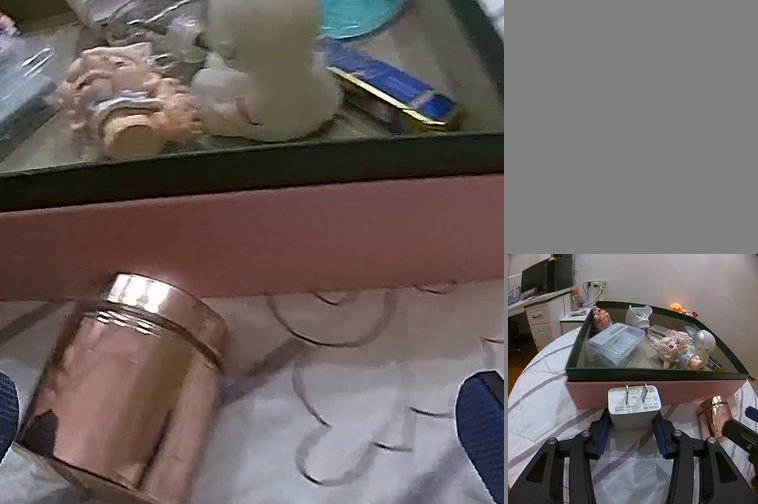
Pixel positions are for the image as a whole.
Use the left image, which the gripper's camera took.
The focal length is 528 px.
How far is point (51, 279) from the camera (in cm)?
16.6
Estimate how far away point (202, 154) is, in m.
0.125
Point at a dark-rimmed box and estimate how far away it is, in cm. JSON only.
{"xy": [160, 180], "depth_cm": 13.1}
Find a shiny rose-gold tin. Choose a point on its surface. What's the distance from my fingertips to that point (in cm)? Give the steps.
Where the fingertips would meet: pixel (237, 372), depth: about 12.9 cm
Shiny rose-gold tin: pixel (130, 394), depth: about 11.4 cm
Ahead = object depth - fingertip depth = 11.4 - 12.9 = -1.5 cm
Right of the fingertips: about -2.4 cm
Down from the fingertips: about 0.1 cm
Total distance = sqrt(ahead^2 + right^2 + down^2) = sqrt((-1.5)^2 + (-2.4)^2 + 0.1^2) = 2.8 cm
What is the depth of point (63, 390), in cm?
11.6
